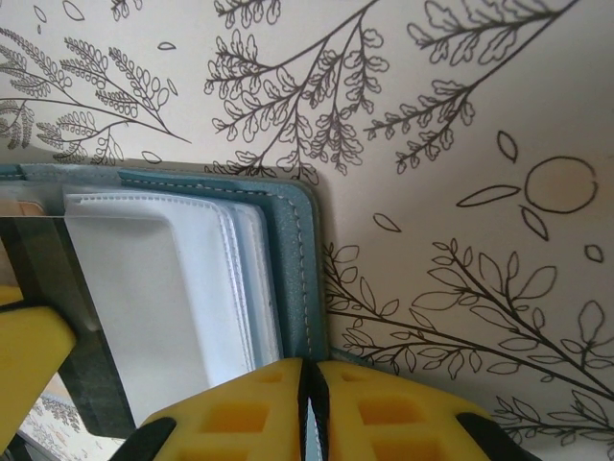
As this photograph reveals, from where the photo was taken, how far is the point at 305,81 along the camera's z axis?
6.7 cm

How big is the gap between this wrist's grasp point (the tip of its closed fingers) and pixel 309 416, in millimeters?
11

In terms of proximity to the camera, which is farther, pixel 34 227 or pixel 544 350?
pixel 34 227

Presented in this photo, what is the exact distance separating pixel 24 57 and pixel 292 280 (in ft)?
0.316

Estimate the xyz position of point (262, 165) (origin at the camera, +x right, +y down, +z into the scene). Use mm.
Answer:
(-10, -13, 78)

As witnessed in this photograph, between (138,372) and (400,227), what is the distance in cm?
9.6

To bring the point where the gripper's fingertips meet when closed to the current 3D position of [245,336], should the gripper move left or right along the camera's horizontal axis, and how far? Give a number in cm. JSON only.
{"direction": "left", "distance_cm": 1.7}

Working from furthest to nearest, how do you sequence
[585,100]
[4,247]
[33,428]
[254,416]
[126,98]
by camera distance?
1. [33,428]
2. [4,247]
3. [126,98]
4. [254,416]
5. [585,100]

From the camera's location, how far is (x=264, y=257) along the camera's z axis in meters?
0.081

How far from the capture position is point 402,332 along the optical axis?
0.257 feet

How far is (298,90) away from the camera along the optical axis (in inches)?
2.67

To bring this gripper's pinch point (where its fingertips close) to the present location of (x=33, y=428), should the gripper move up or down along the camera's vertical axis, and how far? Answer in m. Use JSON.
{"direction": "down", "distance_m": 0.103}

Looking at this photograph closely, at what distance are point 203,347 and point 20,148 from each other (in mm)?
91

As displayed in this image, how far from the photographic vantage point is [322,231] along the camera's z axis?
0.255 ft

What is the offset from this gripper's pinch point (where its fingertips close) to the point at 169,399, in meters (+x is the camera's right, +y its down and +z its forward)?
(-0.045, 0.017, 0.024)

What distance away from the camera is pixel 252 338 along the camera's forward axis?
90mm

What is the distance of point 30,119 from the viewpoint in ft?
0.368

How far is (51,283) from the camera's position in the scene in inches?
4.42

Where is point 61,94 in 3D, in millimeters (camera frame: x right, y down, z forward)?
(-67, -37, 100)

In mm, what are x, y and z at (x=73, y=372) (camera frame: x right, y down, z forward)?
(-83, 50, 130)

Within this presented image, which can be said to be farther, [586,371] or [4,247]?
[4,247]

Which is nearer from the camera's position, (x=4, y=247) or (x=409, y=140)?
(x=409, y=140)

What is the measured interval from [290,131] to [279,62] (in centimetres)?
1.2

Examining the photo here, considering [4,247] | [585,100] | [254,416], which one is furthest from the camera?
[4,247]

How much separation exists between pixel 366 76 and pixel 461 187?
2.4cm

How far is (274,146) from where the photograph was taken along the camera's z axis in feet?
0.246

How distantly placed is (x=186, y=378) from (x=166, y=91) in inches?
3.11
